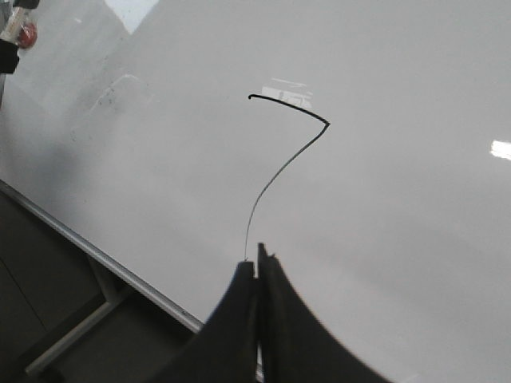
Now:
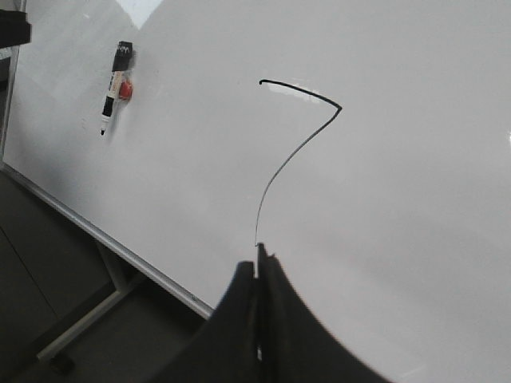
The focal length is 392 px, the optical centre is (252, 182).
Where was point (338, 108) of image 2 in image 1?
[326, 124]
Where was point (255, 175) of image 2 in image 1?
[246, 188]
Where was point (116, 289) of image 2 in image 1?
[107, 300]
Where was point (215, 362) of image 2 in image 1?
on the gripper
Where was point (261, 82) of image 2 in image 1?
[250, 97]
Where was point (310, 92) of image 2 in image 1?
[299, 108]
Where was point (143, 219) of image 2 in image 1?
[132, 231]
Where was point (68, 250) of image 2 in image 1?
[57, 261]
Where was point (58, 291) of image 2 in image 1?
[47, 303]
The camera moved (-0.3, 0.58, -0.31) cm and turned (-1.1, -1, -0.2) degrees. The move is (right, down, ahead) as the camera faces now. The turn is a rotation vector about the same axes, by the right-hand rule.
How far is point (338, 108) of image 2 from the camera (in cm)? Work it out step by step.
Match in image 1: (326, 124)
Lens distortion: small
Corrected for the turn = (326, 124) rotated by (1.1, 1, 0.2) degrees = (334, 116)
Disparity in y = 116 − 108 = 8 px, too small to triangulate
Estimated depth ≈ 41.3 cm
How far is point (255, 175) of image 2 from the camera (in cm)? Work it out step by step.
Match in image 1: (246, 188)
Lens distortion: small
Corrected for the turn = (246, 188) rotated by (1.1, 1, 0.2) degrees = (253, 180)
Disparity in y = 180 − 175 = 5 px, too small to triangulate
Estimated depth ≈ 46.8 cm
